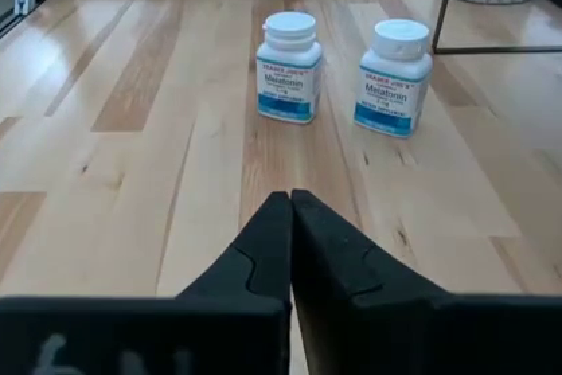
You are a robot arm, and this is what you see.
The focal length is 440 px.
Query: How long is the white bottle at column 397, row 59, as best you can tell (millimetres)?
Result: 88 millimetres
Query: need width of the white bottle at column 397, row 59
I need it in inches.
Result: 2.0 inches
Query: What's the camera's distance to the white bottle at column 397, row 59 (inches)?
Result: 12.5 inches
